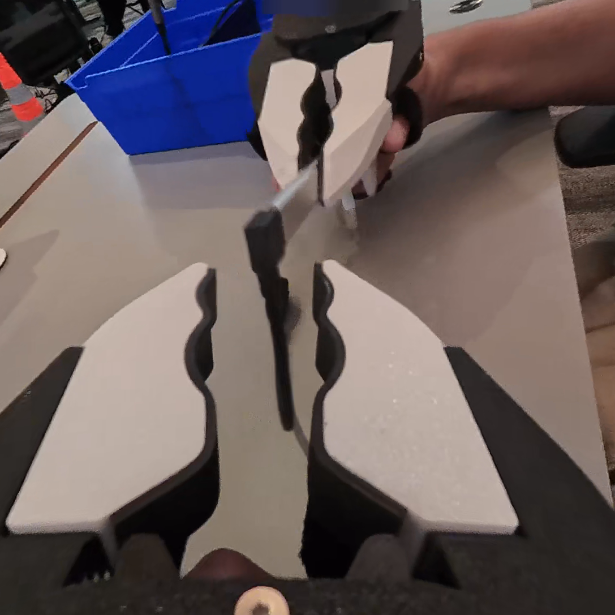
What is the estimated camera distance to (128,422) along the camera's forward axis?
0.074 metres

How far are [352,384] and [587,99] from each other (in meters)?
0.372

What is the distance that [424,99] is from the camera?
0.310m

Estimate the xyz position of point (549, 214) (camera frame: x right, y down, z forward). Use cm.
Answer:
(14.8, -5.9, 29.8)

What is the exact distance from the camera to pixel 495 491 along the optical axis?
0.227 ft

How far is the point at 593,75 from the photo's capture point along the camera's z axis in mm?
336

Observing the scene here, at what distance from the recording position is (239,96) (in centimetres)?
43.3

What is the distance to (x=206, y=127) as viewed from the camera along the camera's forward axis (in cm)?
47.8

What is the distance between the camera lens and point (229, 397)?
272 millimetres

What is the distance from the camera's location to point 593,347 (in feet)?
1.094

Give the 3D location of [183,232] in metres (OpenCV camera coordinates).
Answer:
(-0.116, -0.068, 0.404)

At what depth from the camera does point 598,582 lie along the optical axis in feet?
0.196

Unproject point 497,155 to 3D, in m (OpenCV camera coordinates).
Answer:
(0.137, -0.113, 0.350)
